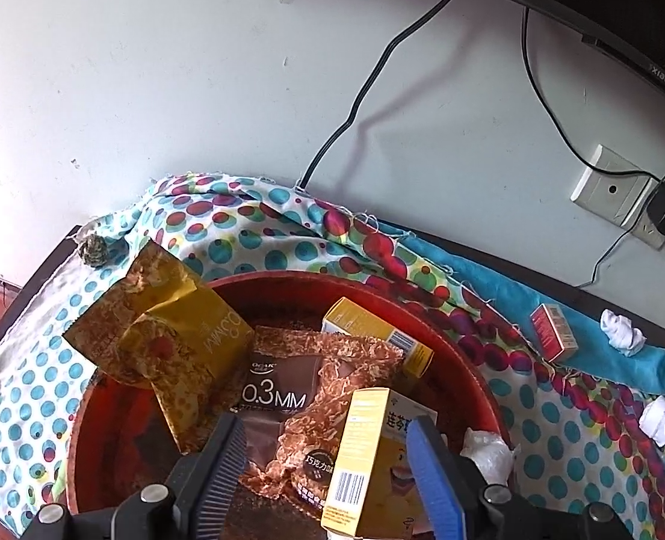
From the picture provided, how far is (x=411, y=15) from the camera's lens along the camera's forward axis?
30.3cm

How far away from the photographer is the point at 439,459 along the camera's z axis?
85 mm

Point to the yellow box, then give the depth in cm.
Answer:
(380, 467), 17.4 cm

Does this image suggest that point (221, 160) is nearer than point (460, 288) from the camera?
No

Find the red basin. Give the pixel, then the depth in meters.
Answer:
[476, 389], 0.276 meters

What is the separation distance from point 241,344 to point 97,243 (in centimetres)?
40.6

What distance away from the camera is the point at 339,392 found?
0.766 ft

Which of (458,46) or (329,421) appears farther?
(458,46)

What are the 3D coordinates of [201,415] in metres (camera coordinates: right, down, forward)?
(-0.094, 0.102, 0.236)

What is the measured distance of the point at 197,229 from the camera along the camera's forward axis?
365 mm

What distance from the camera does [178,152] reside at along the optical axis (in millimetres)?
469

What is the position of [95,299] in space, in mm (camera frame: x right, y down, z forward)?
(-366, 33, 486)

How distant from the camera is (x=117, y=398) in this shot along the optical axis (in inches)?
9.46

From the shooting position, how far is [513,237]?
1.457 ft

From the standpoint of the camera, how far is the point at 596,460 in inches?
10.59

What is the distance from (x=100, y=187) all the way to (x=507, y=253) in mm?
647

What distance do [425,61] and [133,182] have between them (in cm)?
45.4

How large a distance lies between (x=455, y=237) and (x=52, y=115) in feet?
2.176
